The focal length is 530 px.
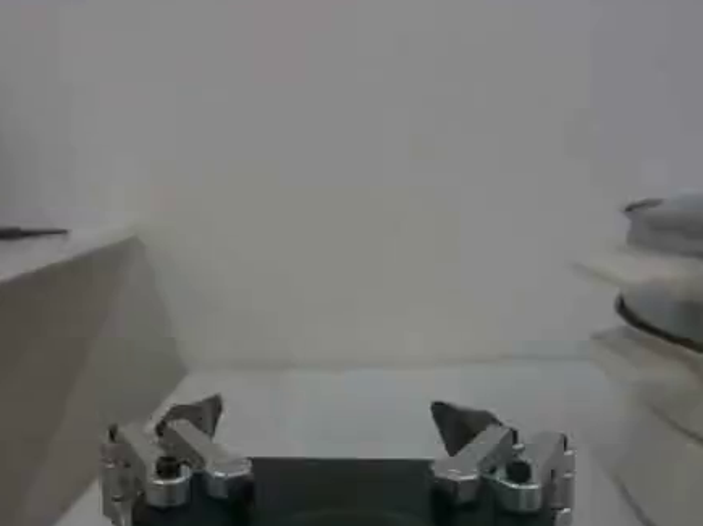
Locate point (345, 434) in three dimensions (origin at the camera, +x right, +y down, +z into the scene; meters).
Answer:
(-0.008, 0.177, 0.544)

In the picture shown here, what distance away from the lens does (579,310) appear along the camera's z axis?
0.705 meters

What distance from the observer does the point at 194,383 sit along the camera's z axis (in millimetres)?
701

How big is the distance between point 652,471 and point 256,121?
54.6 cm

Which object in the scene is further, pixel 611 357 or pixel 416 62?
pixel 416 62

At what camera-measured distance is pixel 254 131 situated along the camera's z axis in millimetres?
676

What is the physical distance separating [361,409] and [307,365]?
6.10 inches

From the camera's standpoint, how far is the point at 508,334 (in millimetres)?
716

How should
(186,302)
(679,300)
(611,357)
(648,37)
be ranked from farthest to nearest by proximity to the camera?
(186,302), (648,37), (611,357), (679,300)

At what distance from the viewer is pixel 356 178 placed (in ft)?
2.244

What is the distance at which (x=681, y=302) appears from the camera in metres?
0.319

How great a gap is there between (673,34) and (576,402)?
0.424 meters

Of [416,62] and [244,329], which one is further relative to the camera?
[244,329]

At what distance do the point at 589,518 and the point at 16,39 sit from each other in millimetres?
819

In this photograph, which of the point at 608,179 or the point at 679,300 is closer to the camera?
the point at 679,300

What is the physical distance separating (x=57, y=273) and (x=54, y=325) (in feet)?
0.267

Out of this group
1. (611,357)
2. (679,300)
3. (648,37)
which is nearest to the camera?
(679,300)

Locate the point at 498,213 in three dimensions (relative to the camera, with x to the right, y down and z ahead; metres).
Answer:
(0.181, -0.061, 0.686)

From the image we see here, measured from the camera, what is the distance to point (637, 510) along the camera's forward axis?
414mm

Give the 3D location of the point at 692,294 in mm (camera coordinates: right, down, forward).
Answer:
(183, 17, 305)

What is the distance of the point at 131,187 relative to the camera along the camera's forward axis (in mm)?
695

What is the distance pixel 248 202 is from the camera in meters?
0.695

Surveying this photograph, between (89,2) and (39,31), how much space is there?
79mm
